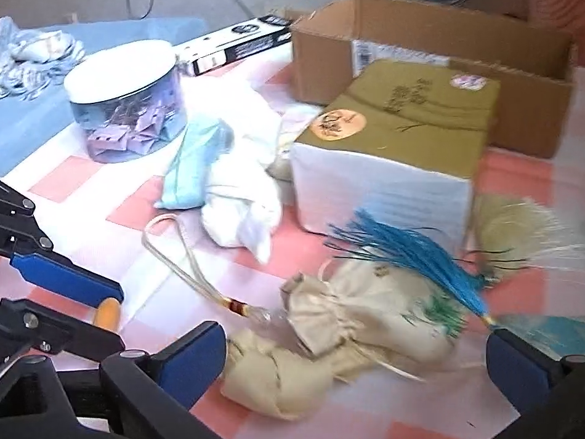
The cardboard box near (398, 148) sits 22.4 centimetres from the camera.
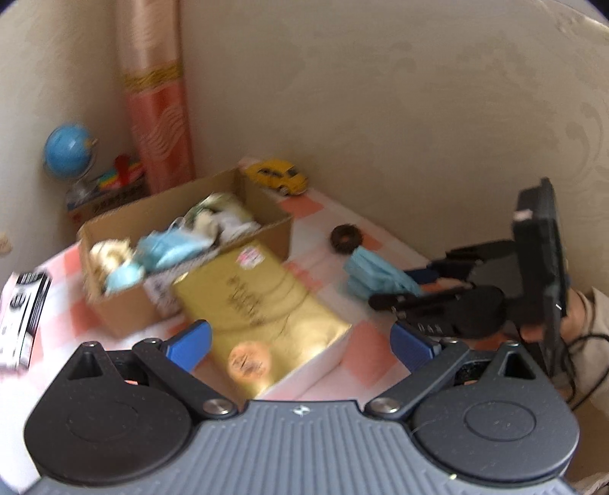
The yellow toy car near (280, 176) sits 43.5 centimetres from the camera.
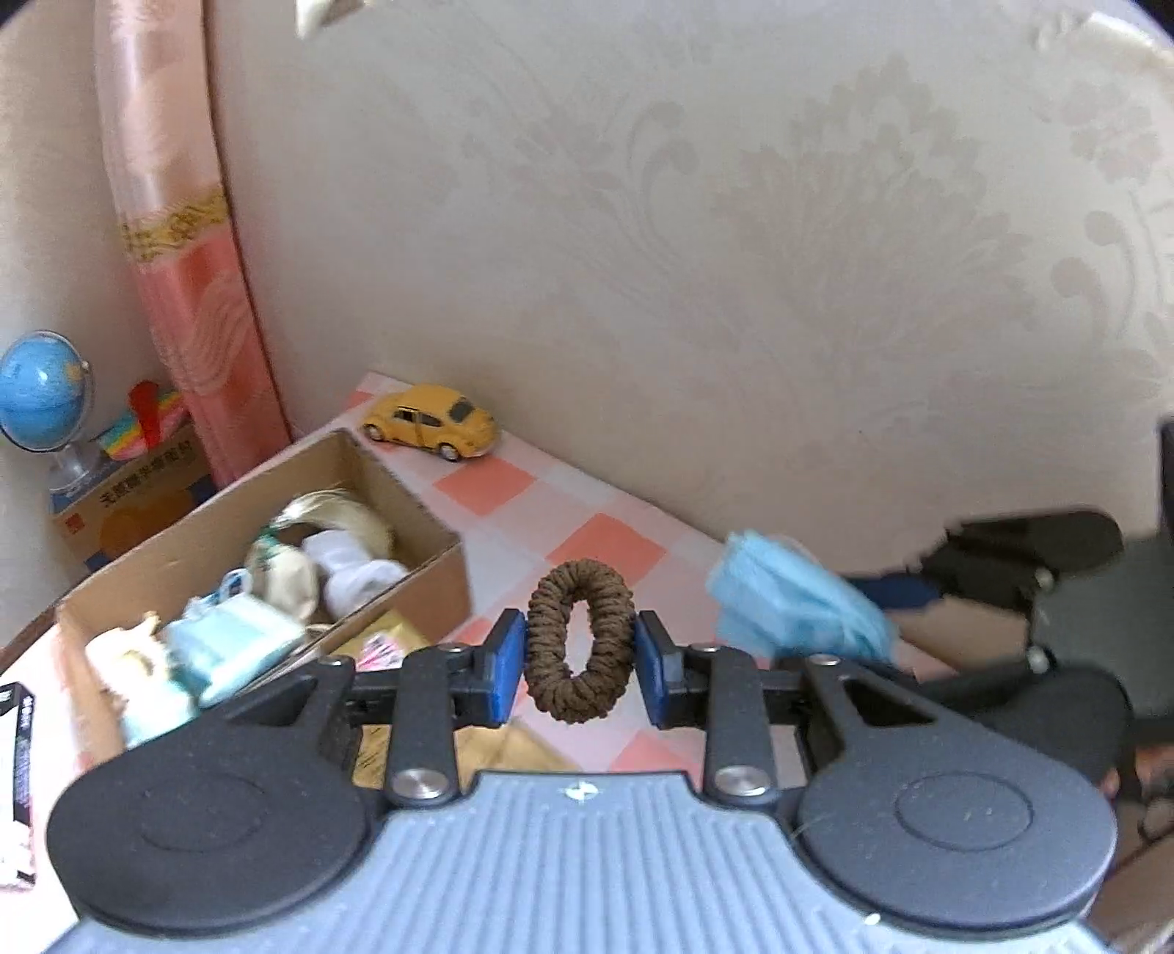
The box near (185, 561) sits 26.8 centimetres from the camera.
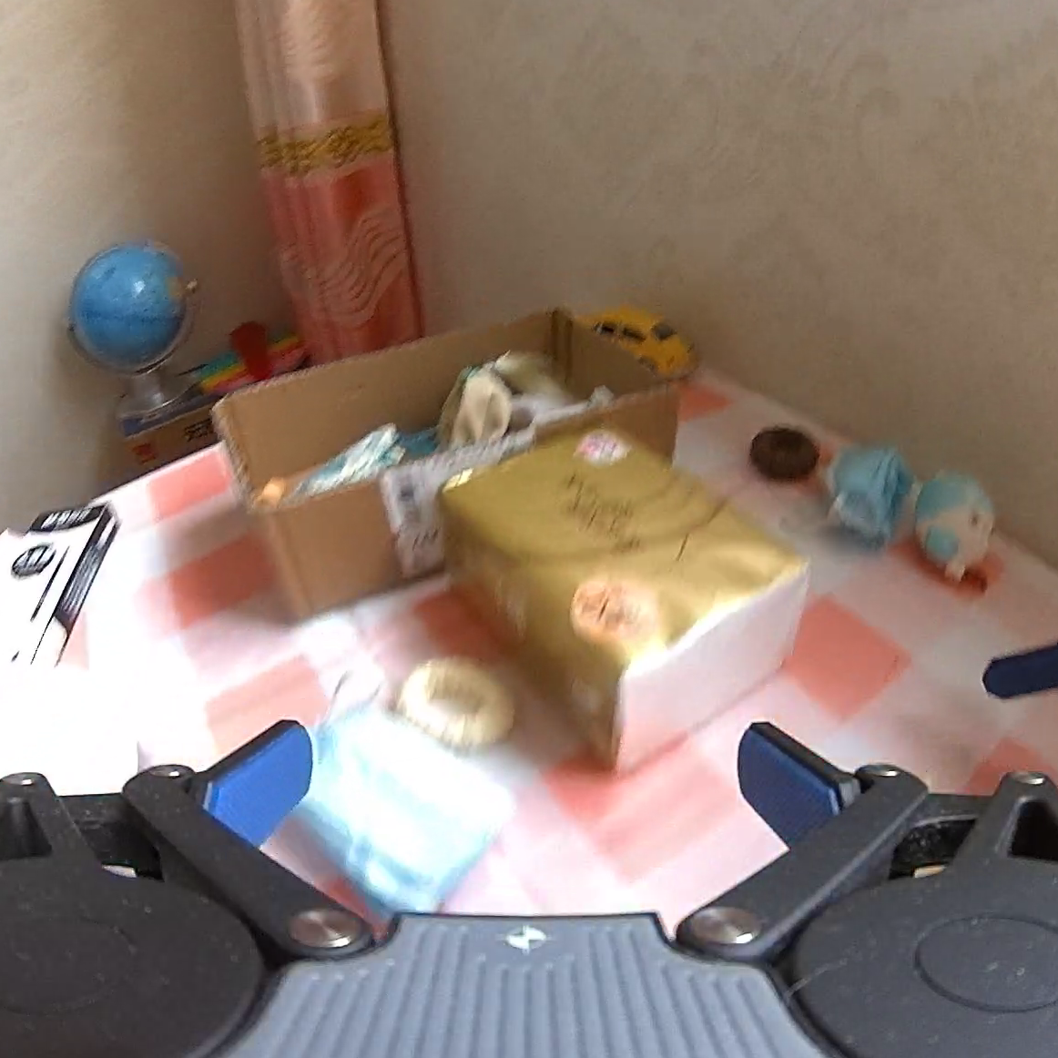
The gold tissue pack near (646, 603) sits 22.6 centimetres from the camera.
